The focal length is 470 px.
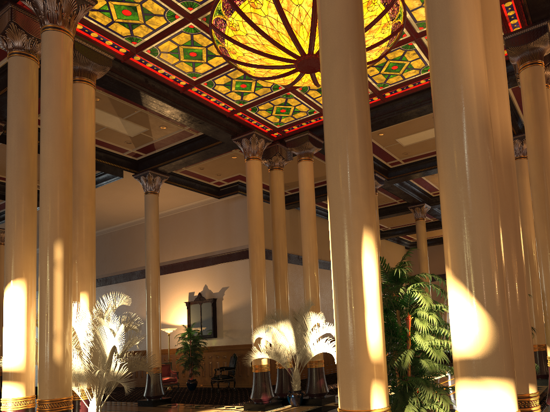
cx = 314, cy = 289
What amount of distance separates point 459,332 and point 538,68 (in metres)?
6.17

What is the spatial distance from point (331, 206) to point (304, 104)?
7.02 m

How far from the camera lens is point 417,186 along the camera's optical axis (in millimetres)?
15493

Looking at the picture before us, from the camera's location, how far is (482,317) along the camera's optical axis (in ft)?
8.89

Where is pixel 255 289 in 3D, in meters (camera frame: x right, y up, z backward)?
(-1.18, -0.02, -9.83)

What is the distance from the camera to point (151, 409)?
10748mm

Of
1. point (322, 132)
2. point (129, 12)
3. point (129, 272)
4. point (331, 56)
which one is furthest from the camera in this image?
point (129, 272)

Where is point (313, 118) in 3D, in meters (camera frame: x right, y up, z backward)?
(0.00, 3.69, -10.11)

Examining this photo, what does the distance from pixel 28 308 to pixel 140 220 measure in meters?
12.6

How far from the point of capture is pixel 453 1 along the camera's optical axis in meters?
2.91

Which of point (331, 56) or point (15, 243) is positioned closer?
point (331, 56)

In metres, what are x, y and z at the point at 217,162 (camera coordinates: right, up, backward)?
(-2.56, 3.37, -12.43)

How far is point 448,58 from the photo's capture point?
9.52ft

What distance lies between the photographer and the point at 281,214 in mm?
10730

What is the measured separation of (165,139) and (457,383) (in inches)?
393

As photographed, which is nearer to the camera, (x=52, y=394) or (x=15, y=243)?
(x=52, y=394)

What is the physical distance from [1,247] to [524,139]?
16.9 m

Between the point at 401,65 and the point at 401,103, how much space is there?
3.98 feet

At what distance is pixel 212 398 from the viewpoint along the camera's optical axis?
12209 mm

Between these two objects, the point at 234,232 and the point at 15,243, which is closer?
the point at 15,243

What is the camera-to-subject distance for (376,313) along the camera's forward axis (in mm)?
3194

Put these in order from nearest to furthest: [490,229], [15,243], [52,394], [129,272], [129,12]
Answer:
[490,229] → [52,394] → [15,243] → [129,12] → [129,272]

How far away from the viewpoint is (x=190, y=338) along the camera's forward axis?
14708 mm
